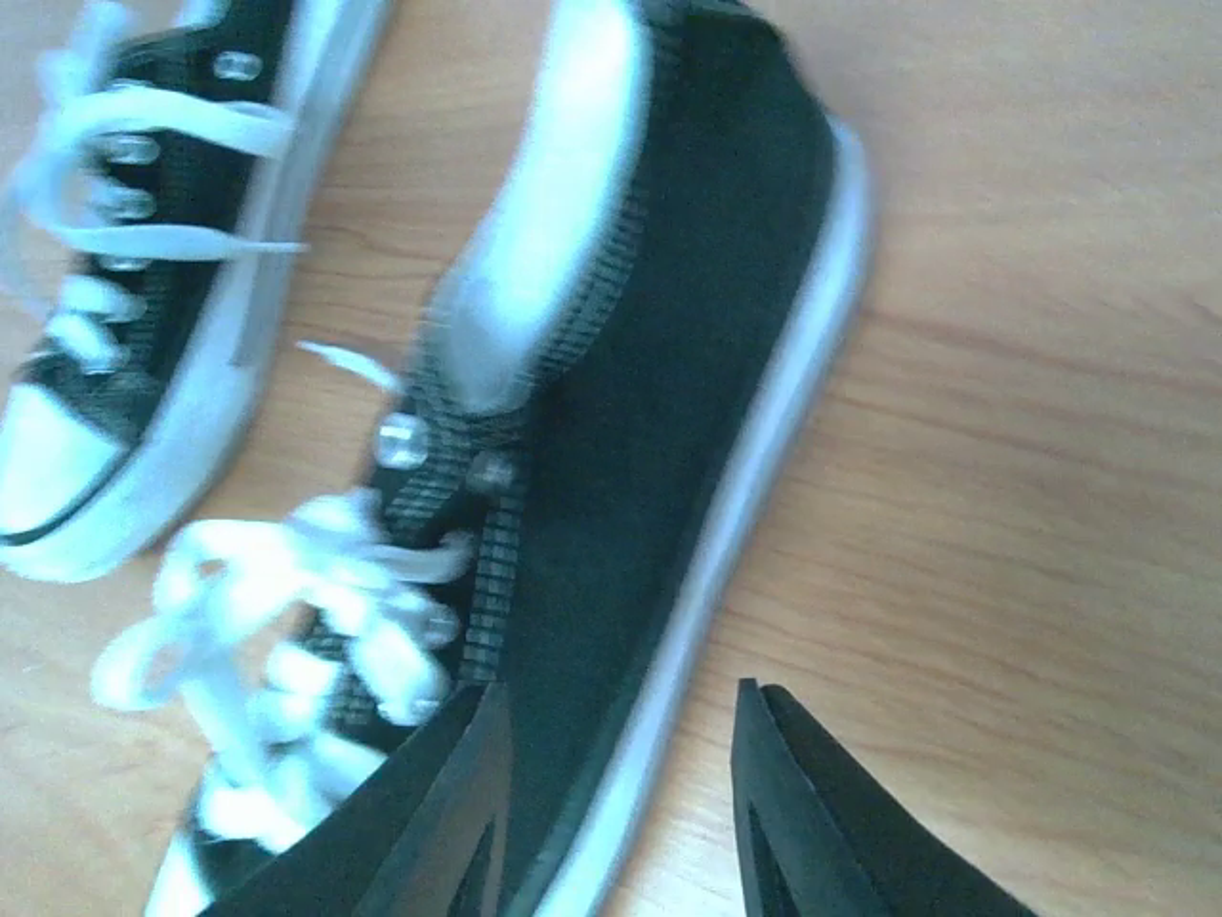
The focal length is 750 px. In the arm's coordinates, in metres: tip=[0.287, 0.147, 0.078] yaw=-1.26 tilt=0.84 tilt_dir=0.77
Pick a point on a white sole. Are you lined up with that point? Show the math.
White sole: at (799, 362)
Going straight down, the gripper lands at: (764, 706)
Gap right in the image ≈ 0.015 m
Gap up in the image ≈ 0.064 m
Image right, in the arm's axes = (cos(yaw), sin(yaw)) = (cos(-1.26), sin(-1.26)) = (0.306, -0.952)
Image up, in the arm's axes = (-sin(yaw), cos(yaw)) = (0.952, 0.306)
Move = gap right × image right + gap up × image up = 0.015 × (0.306, -0.952) + 0.064 × (0.952, 0.306) = (0.066, 0.005) m
Target = tip + move = (0.287, 0.147) + (0.066, 0.005) = (0.353, 0.152) m
Length of the move = √(0.066² + 0.005²) = 0.066 m
Lined up (within 0.02 m)? 0.066 ≥ 0.02, so no
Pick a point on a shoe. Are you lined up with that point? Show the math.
Shoe: at (201, 125)
Going straight down, the gripper lands at: (764, 706)
Gap right in the image ≈ -0.136 m
Gap up in the image ≈ 0.151 m
Image right, in the arm's axes = (cos(yaw), sin(yaw)) = (cos(-1.26), sin(-1.26)) = (0.306, -0.952)
Image up, in the arm's axes = (-sin(yaw), cos(yaw)) = (0.952, 0.306)
Move = gap right × image right + gap up × image up = -0.136 × (0.306, -0.952) + 0.151 × (0.952, 0.306) = (0.102, 0.176) m
Target = tip + move = (0.287, 0.147) + (0.102, 0.176) = (0.389, 0.323) m
Length of the move = √(0.102² + 0.176²) = 0.203 m
Lined up (within 0.02 m)? 0.203 ≥ 0.02, so no
